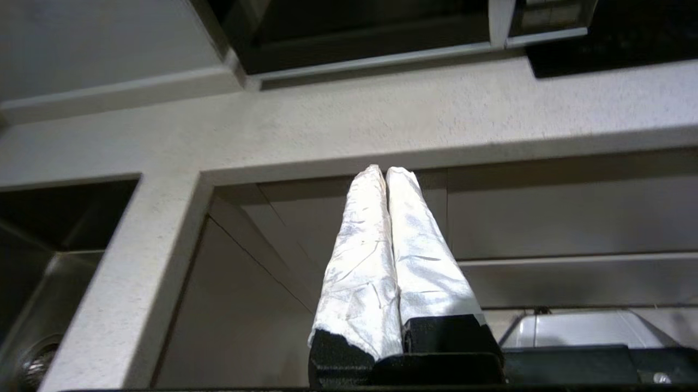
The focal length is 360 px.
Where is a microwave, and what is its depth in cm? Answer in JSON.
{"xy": [294, 37], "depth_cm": 49.6}
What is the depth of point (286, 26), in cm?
48.3
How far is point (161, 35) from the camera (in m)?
0.560
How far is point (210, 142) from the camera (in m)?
0.541
